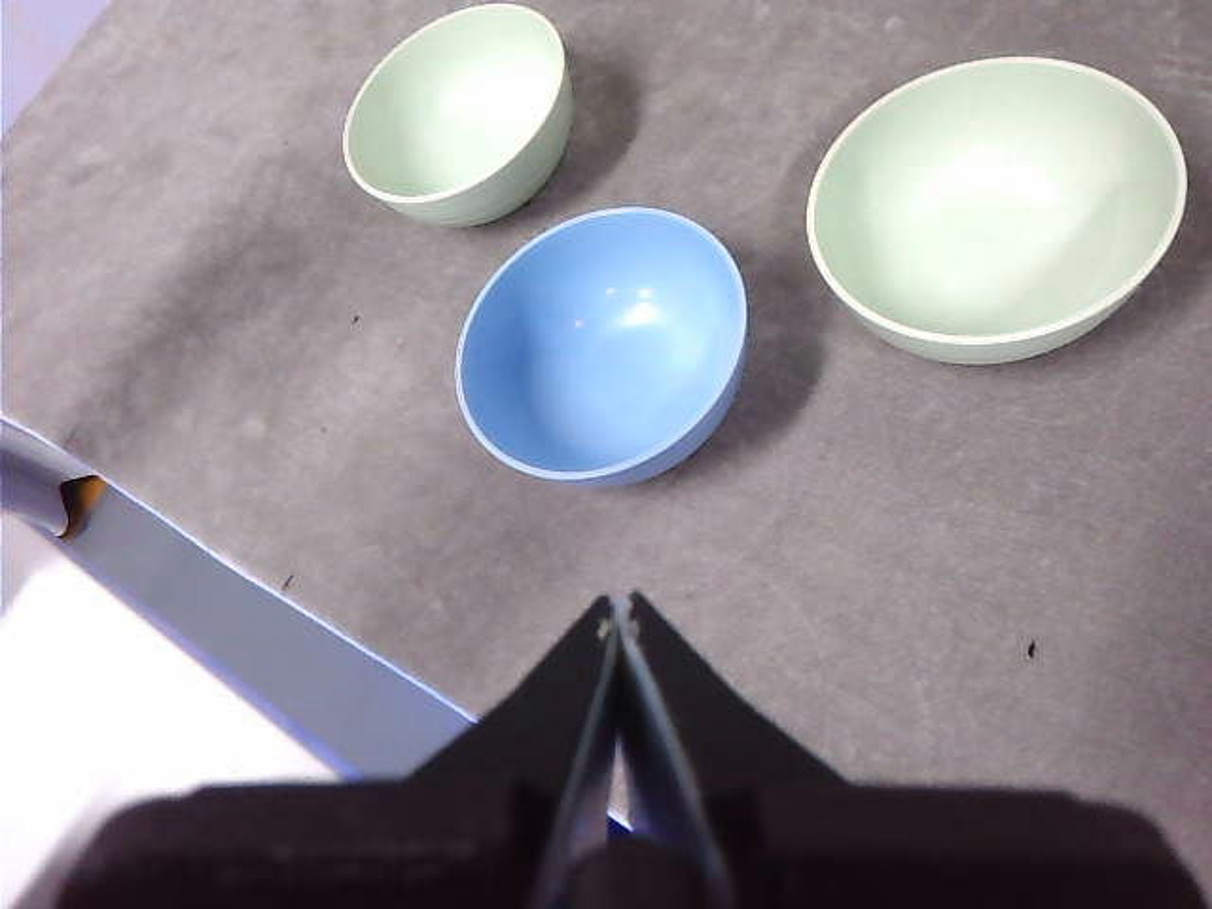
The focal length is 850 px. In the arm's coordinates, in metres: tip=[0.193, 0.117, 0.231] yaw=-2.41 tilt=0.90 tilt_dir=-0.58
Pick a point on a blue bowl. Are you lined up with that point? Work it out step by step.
Blue bowl: at (603, 339)
Where the gripper would land if lowered vertically: (797, 791)
Gap right in the picture ~ -0.076 m
Gap up in the picture ~ 0.215 m
Picture right, in the arm's axes = (cos(yaw), sin(yaw)) = (cos(-2.41), sin(-2.41)) = (-0.744, -0.668)
Picture up, in the arm's axes = (-sin(yaw), cos(yaw)) = (0.668, -0.744)
Move = gap right * picture right + gap up * picture up = -0.076 * (-0.744, -0.668) + 0.215 * (0.668, -0.744) = (0.200, -0.109) m
New position = tip + move = (0.193, 0.117) + (0.200, -0.109) = (0.393, 0.008) m
Length of the move = sqrt(0.200**2 + (-0.109)**2) = 0.228 m
Lined up (within 0.02 m)? 0.228 >= 0.02, so no
